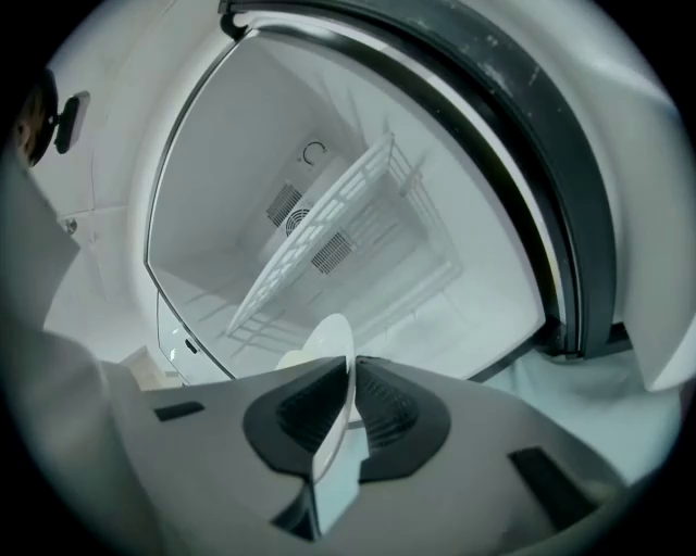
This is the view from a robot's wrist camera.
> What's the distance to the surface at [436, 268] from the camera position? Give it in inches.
11.6 in
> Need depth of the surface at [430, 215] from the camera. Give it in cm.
19.8 cm
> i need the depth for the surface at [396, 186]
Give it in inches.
8.8 in
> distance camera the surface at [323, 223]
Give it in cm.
18.1 cm
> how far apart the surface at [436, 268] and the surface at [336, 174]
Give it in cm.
25.9 cm
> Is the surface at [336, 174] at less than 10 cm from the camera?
No
